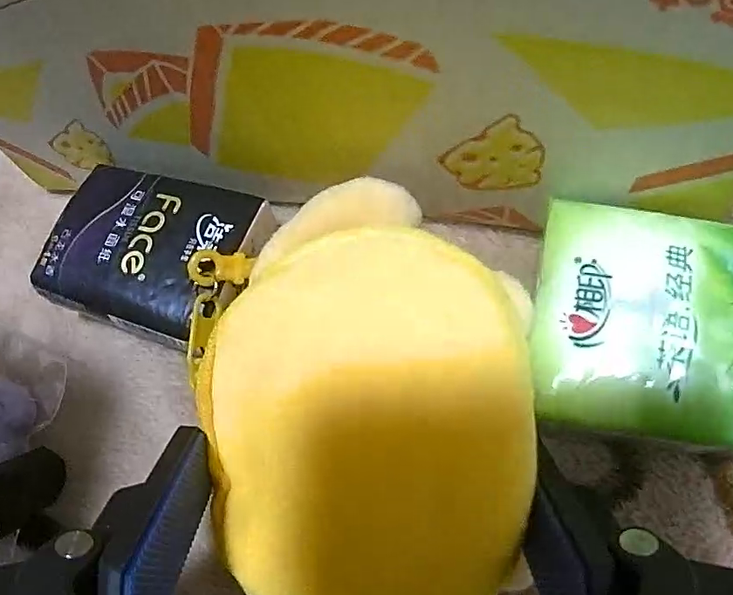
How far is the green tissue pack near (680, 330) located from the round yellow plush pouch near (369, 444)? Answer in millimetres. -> 66 millimetres
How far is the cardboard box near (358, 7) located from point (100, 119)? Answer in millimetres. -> 88 millimetres
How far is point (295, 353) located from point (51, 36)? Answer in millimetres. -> 94 millimetres
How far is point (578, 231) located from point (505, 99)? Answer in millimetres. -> 35 millimetres
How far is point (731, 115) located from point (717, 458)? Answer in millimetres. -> 82 millimetres
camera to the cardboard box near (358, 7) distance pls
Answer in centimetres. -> 8.2 centimetres
